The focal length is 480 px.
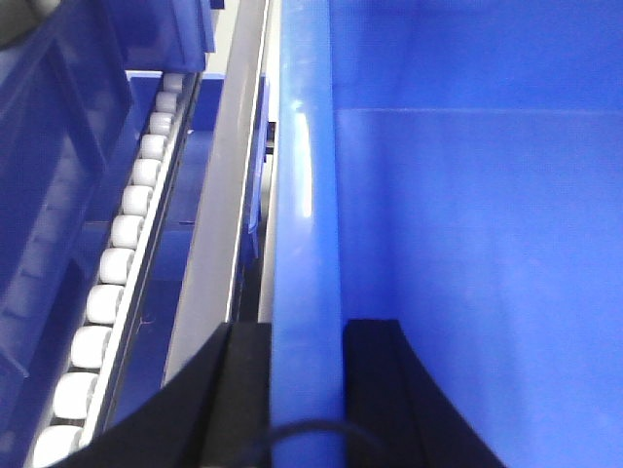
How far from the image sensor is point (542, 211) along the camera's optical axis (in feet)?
0.99

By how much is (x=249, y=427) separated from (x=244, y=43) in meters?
0.47

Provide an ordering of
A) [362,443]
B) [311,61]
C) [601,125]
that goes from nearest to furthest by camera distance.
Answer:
1. [362,443]
2. [311,61]
3. [601,125]

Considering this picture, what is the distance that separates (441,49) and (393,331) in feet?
0.78

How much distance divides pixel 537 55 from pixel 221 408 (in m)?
0.30

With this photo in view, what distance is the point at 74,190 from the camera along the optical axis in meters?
0.40

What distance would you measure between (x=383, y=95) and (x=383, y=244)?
10.4cm

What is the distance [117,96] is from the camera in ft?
1.54

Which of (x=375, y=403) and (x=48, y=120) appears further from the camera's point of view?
(x=48, y=120)

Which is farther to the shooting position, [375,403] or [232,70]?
[232,70]

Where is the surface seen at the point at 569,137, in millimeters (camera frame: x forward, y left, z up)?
(327, -180, 50)

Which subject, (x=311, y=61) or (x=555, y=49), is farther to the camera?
(x=555, y=49)

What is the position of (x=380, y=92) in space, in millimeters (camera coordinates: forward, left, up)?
(330, -55, 82)

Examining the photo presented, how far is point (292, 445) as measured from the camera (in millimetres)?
79

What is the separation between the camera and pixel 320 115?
0.15 meters

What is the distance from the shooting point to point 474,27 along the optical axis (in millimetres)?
279

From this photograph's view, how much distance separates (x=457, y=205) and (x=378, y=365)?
22.4 centimetres

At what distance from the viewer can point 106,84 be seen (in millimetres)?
448

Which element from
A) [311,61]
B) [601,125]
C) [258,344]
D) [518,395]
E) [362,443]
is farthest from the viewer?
[601,125]

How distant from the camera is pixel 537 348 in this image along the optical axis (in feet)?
0.87

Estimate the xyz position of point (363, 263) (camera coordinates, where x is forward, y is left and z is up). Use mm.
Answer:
(302, -40, -31)

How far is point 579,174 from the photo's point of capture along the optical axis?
0.32 meters
